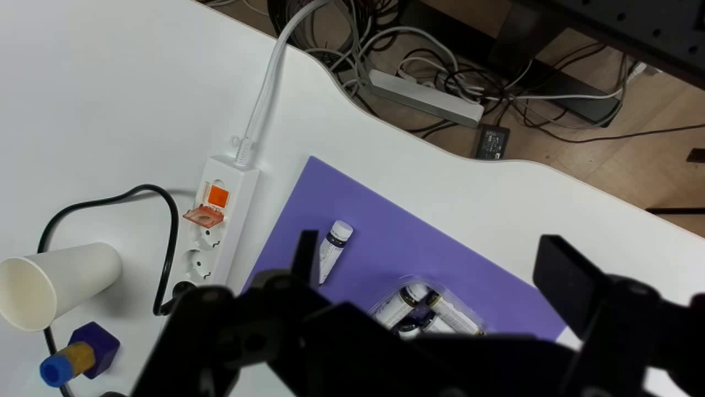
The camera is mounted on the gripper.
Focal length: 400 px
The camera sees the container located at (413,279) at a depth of 447 millimetres.
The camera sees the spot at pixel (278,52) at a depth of 434 millimetres.
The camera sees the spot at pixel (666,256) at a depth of 388 millimetres.
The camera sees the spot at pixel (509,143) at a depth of 1096 millimetres.
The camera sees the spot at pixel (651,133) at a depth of 1020 millimetres.
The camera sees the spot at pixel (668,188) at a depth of 1037 millimetres.
